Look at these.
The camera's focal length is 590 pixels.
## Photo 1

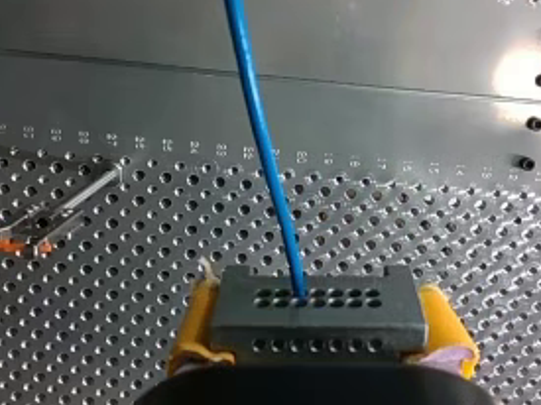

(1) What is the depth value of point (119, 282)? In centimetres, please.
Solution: 47.7 cm
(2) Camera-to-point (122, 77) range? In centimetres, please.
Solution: 43.3 cm
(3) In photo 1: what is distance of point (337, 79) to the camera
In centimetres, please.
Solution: 42.4 cm
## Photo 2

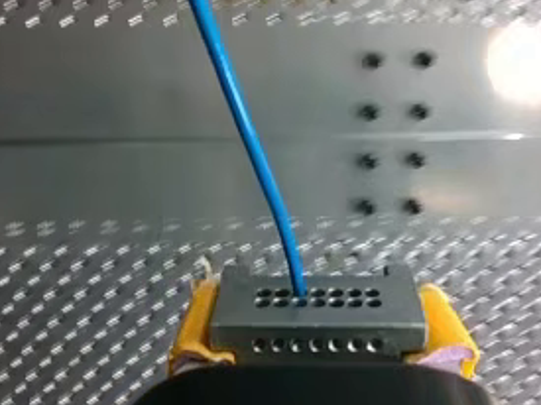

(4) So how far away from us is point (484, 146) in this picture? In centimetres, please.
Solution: 36.4 cm
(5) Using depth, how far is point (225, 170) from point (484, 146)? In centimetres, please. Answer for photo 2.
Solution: 16.4 cm
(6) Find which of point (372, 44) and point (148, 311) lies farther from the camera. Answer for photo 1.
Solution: point (148, 311)
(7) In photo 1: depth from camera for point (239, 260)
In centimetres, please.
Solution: 47.0 cm
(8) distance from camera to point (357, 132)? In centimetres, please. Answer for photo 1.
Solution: 43.4 cm
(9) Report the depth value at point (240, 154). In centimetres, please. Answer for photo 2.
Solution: 37.3 cm
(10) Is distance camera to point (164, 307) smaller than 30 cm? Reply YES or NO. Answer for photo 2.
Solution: NO
